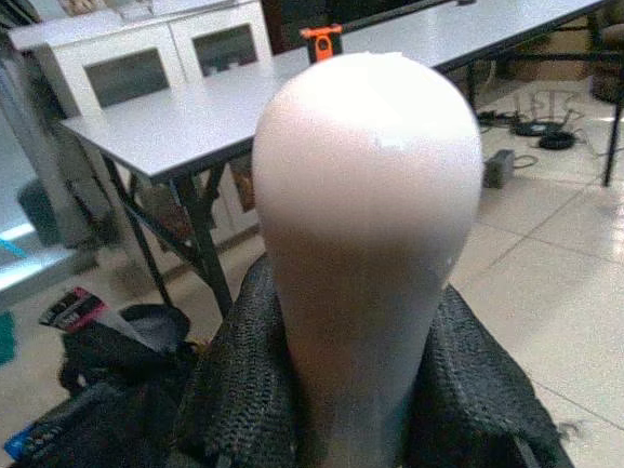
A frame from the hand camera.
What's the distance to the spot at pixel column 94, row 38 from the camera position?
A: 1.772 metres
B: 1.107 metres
B
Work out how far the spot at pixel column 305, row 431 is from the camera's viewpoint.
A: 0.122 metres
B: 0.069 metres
B
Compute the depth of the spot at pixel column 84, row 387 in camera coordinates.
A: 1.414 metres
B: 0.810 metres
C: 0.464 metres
B
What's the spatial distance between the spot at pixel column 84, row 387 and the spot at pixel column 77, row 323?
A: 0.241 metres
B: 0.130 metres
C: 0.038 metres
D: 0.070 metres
B
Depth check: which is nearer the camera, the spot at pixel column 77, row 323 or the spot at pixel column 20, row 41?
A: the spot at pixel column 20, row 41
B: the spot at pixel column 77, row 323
B
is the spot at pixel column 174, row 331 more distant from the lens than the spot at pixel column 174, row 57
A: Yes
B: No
B
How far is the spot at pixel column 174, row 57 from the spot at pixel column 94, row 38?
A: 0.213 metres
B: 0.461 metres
A
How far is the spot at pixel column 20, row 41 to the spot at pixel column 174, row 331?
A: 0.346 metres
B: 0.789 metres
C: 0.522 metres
B
